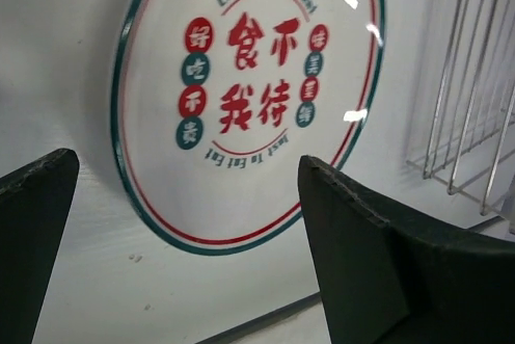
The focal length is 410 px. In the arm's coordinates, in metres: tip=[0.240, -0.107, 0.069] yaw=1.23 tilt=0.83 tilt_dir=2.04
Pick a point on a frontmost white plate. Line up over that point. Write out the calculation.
Frontmost white plate: pixel (248, 59)
Where the gripper would land: (113, 119)
Gap right in the picture ≈ 0.084 m
Gap up in the picture ≈ 0.020 m
Picture right, in the arm's axes = (cos(yaw), sin(yaw)) = (cos(1.23), sin(1.23)) = (0.334, 0.942)
Picture up, in the arm's axes = (-sin(yaw), cos(yaw)) = (-0.942, 0.334)
Move = gap right · picture right + gap up · picture up = 0.084 · (0.334, 0.942) + 0.020 · (-0.942, 0.334) = (0.009, 0.086) m
Goal = tip + move = (0.240, -0.107) + (0.009, 0.086) = (0.249, -0.021) m
Length of the move = √(0.009² + 0.086²) = 0.086 m
Lined up to begin with (within 0.02 m)? 0.086 ≥ 0.02, so no
